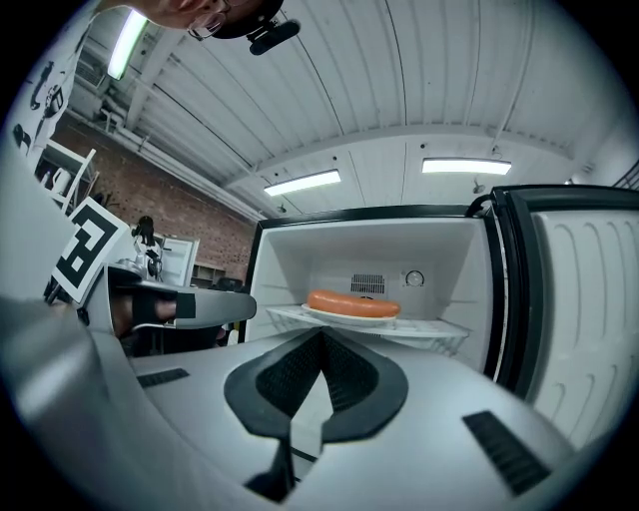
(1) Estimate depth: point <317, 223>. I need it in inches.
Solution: 9.7 inches
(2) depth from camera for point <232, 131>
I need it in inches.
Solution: 58.7 inches
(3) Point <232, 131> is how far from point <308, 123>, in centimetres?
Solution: 102.2 centimetres
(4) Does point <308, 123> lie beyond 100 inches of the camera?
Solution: No
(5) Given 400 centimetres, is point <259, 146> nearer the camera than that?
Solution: Yes
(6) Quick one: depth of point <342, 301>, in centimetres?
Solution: 25.3 centimetres
